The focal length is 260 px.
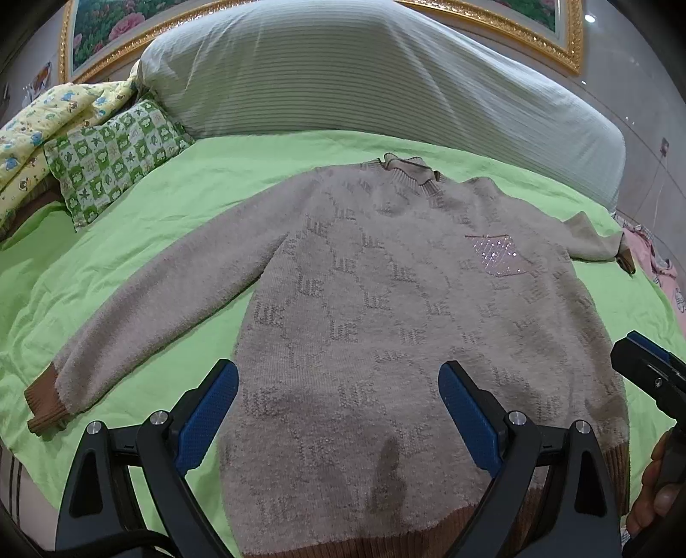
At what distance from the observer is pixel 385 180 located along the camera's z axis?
39.5 centimetres

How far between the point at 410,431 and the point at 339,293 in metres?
0.133

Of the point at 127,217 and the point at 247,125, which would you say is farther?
the point at 247,125

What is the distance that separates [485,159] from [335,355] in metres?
0.608

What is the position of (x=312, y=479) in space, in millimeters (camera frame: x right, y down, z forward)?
(-16, 116, 128)

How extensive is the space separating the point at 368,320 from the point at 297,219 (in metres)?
0.160

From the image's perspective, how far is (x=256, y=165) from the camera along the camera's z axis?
0.403 metres

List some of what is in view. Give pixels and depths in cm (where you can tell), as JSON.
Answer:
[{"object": "green checked cushion", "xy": [116, 159]}, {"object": "green sheet", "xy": [129, 266], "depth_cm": 22.9}, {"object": "small beige knit sweater", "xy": [386, 309], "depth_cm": 23.2}, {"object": "yellow patterned quilt", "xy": [47, 125]}, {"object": "large striped pillow", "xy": [365, 77], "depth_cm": 42.9}]

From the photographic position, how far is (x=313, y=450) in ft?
0.462

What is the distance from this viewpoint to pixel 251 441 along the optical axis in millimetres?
139

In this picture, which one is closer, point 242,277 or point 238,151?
point 242,277

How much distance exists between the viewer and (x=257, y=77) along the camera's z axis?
42.4 centimetres

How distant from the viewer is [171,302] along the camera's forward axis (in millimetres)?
207

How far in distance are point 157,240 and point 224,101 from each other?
1.385 ft

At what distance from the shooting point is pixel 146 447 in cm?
4.8

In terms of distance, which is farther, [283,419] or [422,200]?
[422,200]

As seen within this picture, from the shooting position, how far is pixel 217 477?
0.118 m

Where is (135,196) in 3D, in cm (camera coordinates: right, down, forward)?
(-33.3, -14.6, 31.8)
